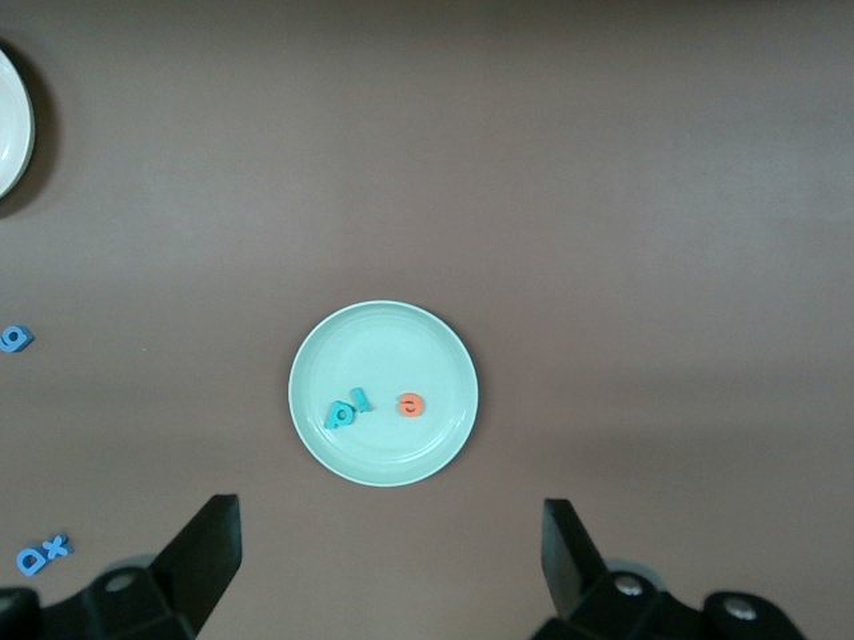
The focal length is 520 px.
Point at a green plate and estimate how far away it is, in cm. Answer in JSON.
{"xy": [390, 350], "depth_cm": 55.5}
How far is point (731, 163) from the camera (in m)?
0.526
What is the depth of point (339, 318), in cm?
54.0
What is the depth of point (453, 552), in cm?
57.9
